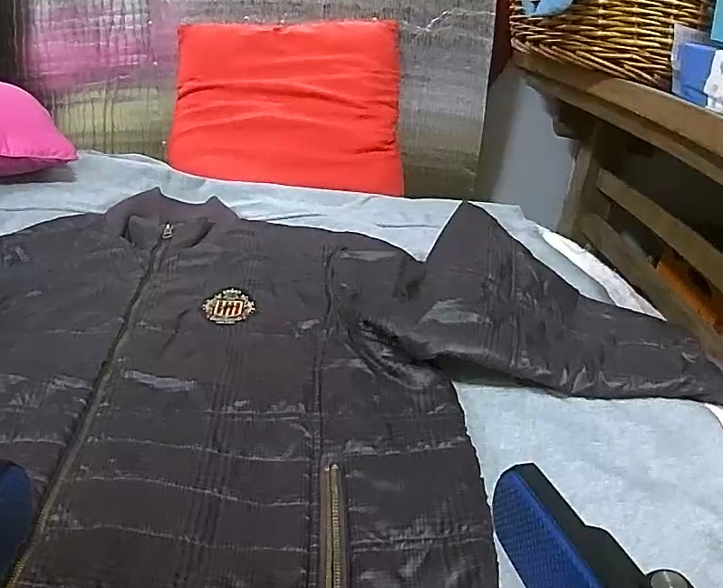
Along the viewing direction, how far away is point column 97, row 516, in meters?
0.294
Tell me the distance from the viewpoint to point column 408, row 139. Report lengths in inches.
42.5
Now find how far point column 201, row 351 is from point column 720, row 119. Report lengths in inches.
24.5
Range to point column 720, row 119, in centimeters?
53.8
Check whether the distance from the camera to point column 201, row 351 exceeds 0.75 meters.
No.
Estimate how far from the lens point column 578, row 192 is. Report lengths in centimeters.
113.5
